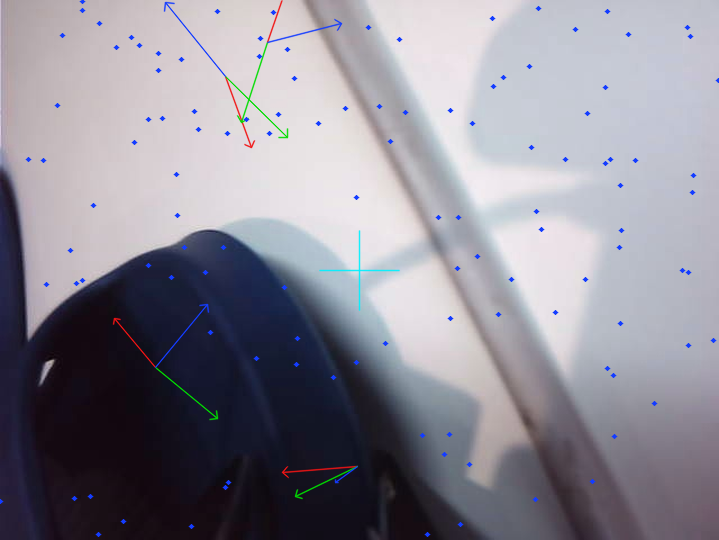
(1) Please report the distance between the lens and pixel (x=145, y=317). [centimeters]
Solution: ~12.6 cm
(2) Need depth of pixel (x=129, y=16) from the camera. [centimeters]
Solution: ~17.7 cm
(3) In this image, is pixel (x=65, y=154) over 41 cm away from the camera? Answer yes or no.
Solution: no
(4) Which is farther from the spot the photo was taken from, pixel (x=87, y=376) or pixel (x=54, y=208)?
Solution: pixel (x=54, y=208)
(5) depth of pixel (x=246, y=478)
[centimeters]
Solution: ~8.7 cm
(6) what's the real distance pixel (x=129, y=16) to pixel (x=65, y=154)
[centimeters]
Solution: ~7.6 cm
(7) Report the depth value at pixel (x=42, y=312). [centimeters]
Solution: ~24.4 cm
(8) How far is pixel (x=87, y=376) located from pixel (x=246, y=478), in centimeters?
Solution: ~7.4 cm
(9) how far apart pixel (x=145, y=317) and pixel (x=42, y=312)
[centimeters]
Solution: ~15.6 cm
